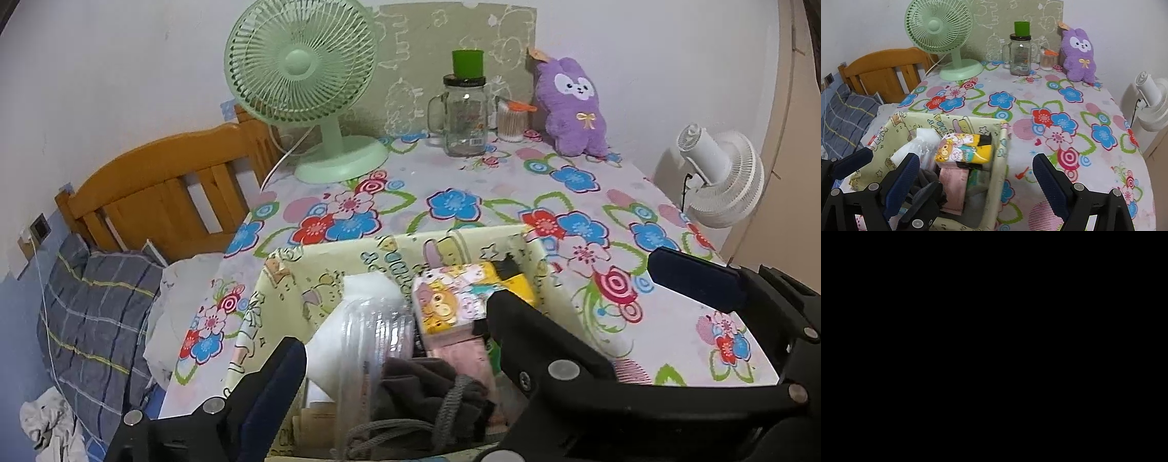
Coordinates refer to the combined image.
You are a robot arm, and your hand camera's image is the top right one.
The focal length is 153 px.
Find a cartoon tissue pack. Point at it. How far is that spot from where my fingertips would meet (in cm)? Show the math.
Where the fingertips would meet: at (977, 155), depth ≈ 12.9 cm
Cartoon tissue pack: at (964, 149), depth ≈ 19.0 cm
Forward = object depth - fingertip depth = 19.0 - 12.9 = 6.1 cm
Right of the fingertips ≈ -1.5 cm
Down from the fingertips ≈ 0.9 cm
Total distance = √(forward² + right² + down²) = √(6.1² + (-1.5)² + 0.9²) = 6.3 cm
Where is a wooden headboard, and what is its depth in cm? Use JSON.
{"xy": [885, 72], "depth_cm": 77.8}
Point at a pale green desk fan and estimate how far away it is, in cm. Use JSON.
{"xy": [939, 25], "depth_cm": 36.8}
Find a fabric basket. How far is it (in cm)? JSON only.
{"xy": [999, 166], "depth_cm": 15.5}
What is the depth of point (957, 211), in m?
0.165
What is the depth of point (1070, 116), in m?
0.326
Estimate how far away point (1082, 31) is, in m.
0.423
